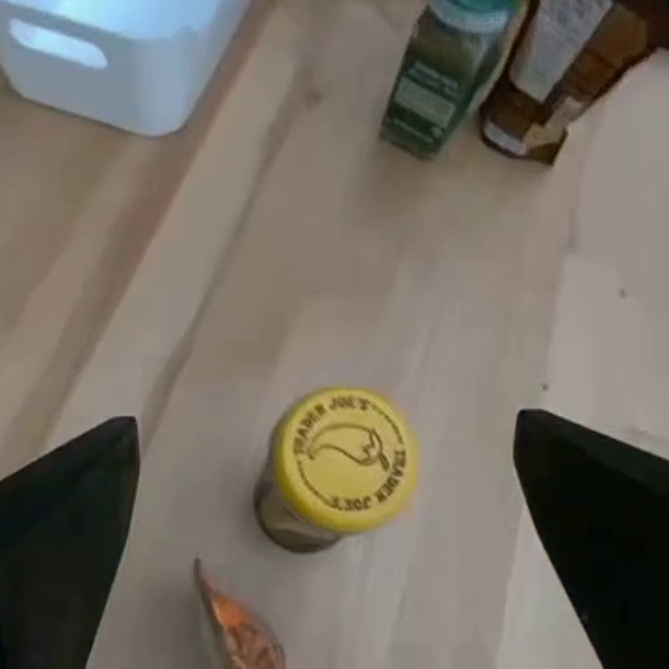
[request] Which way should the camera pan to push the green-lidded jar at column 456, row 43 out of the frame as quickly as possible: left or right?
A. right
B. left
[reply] B
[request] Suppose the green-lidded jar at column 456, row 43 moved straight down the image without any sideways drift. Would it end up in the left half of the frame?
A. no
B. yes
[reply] A
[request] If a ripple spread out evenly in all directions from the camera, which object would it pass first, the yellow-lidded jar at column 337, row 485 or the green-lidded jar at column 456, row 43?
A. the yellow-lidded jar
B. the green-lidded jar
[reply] A
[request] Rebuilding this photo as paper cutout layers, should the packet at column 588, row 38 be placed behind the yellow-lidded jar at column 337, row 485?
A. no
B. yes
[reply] B
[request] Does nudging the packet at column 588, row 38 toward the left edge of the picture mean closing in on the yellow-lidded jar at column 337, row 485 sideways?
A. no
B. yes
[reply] B
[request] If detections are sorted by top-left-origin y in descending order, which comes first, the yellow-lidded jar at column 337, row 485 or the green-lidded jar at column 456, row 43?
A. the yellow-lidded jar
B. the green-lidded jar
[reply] A
